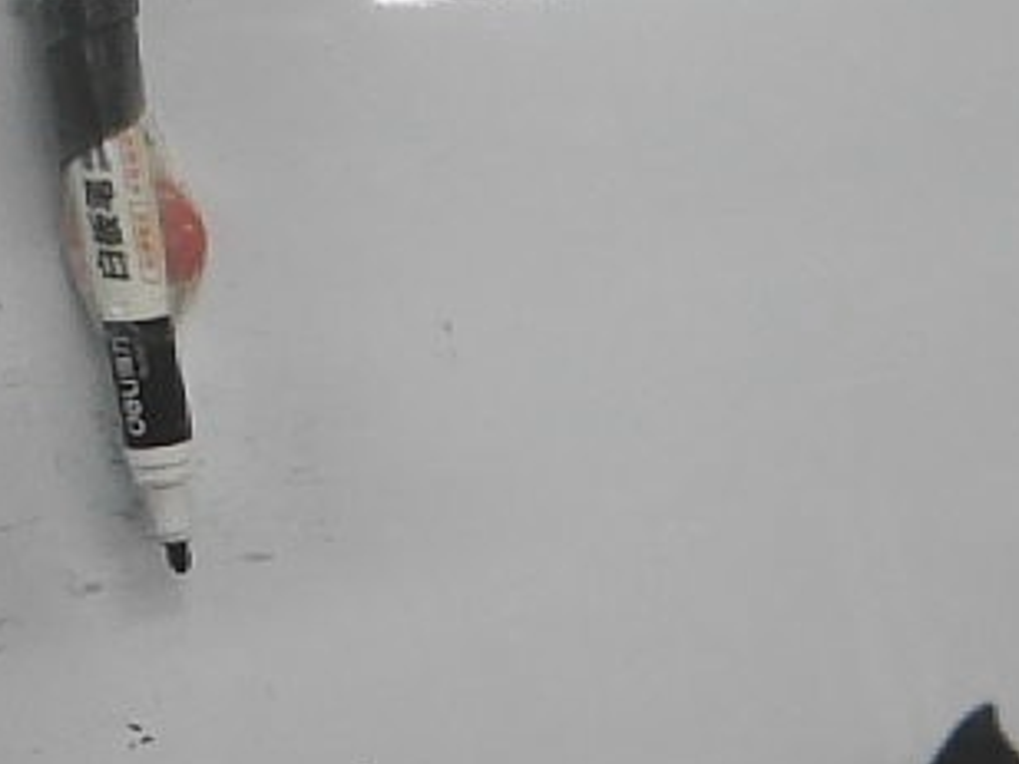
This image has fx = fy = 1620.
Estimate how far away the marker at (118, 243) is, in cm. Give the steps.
Actual size ≈ 1.9 cm
Endpoints: (72, 252), (163, 236)
Size in the image = √((163 - 72)² + (252 - 236)²) = 92 px
Distance from the camera = focal length × actual size / size in the image = 1620 × 1.9 / 92 = 33.5 cm
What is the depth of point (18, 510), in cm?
37.3
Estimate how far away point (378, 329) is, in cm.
37.6
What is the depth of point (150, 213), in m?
0.337
